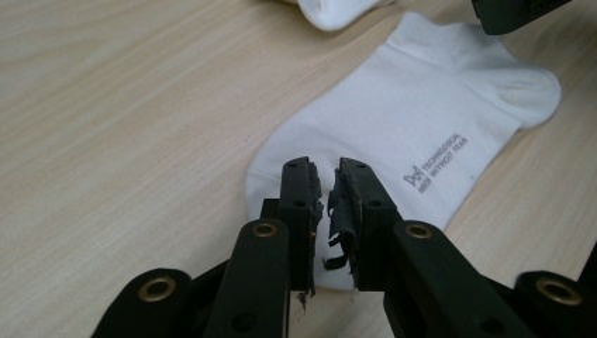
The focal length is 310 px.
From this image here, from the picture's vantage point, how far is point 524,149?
0.500ft

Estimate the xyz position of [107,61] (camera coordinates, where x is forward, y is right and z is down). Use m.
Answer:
(0.154, -0.097, -0.055)

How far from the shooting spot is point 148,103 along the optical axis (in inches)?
5.68

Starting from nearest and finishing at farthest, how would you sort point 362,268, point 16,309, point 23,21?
point 362,268
point 16,309
point 23,21

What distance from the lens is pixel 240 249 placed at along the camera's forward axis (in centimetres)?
6.5

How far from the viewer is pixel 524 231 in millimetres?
132

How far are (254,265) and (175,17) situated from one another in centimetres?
16.5

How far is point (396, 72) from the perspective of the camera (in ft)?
0.550

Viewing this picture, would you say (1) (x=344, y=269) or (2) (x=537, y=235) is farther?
(2) (x=537, y=235)

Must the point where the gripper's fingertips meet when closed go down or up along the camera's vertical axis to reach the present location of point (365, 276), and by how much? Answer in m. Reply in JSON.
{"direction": "down", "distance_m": 0.020}

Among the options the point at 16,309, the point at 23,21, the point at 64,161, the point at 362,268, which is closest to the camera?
the point at 362,268

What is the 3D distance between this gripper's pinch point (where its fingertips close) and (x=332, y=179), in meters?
0.006

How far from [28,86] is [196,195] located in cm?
9.9

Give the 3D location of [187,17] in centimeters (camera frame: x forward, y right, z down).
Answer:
(17.3, -6.3, -8.6)

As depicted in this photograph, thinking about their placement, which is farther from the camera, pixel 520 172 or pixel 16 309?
pixel 520 172

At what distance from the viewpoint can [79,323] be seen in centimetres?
10.2

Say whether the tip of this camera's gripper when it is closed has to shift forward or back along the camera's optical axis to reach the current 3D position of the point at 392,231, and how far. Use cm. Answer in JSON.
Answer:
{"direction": "back", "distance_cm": 4.1}

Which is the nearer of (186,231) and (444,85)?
(186,231)

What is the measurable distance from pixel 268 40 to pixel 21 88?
4.76 inches

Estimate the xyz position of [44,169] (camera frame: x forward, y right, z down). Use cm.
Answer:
(12.5, -10.5, 0.0)

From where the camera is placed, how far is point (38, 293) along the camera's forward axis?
0.105 meters

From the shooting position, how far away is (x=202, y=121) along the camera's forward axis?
5.61 inches

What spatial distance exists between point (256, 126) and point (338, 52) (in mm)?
67

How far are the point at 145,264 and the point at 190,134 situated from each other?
58mm

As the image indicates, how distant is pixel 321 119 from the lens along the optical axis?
0.148 meters

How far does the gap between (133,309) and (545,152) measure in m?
0.186

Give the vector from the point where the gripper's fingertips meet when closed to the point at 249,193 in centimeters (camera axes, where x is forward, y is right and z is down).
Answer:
(1.4, -3.0, 0.3)
